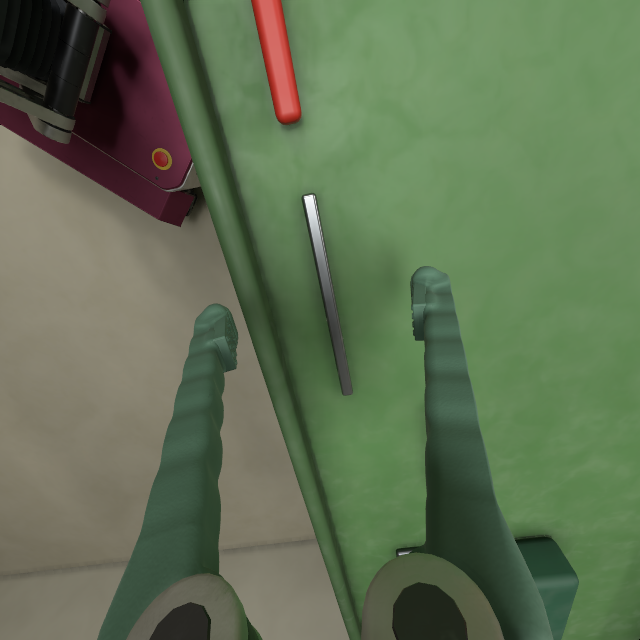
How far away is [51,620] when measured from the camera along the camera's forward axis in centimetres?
175.9

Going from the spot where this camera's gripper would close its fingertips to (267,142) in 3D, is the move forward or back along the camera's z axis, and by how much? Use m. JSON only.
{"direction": "forward", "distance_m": 0.059}

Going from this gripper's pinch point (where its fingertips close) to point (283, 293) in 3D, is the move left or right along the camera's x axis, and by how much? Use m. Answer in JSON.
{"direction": "left", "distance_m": 0.034}

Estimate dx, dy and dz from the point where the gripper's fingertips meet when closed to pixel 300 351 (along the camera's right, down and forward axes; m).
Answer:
(-0.020, 0.039, 0.137)

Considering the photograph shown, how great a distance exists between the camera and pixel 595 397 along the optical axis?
1.104 ft

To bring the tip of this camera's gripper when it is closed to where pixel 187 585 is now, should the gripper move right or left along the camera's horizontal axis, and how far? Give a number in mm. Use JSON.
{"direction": "left", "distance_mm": 22}

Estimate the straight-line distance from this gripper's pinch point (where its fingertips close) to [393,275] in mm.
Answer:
126

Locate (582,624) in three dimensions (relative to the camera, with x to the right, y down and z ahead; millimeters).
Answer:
(469, 544, 558)

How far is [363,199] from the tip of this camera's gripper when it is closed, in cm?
12.1

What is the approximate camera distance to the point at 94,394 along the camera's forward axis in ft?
4.618

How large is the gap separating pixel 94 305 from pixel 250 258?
1.280 metres

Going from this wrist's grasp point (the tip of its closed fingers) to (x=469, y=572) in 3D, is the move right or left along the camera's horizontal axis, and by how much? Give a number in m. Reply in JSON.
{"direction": "right", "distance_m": 0.022}

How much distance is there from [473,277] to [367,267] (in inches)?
3.76

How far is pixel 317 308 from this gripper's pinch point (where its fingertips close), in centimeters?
11.7

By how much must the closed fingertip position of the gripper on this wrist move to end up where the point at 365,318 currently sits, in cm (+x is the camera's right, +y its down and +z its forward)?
(4.3, 0.7, 12.2)

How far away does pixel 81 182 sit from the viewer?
3.378 feet

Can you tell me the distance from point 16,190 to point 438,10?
4.570 feet

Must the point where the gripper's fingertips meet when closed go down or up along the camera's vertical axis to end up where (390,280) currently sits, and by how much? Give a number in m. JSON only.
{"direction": "up", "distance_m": 0.027}

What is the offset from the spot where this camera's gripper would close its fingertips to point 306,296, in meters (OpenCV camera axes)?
(-0.013, -0.013, 0.112)

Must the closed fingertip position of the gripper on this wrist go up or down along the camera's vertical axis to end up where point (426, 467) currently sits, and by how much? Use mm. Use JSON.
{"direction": "down", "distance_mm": 39}
